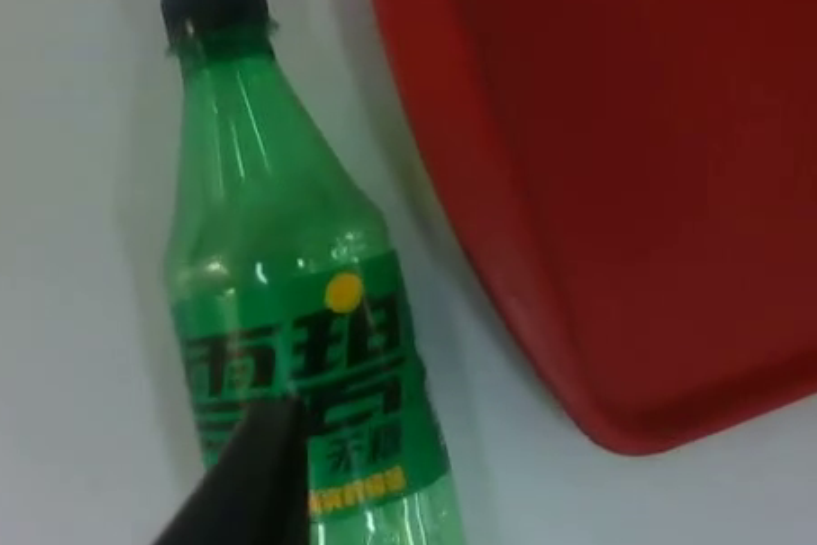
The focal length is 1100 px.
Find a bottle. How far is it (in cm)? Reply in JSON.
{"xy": [283, 272], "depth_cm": 27.5}
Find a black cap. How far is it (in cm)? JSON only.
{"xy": [218, 2], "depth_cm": 29.8}
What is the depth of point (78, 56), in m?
0.326
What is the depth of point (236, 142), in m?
0.291
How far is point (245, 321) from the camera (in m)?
0.274
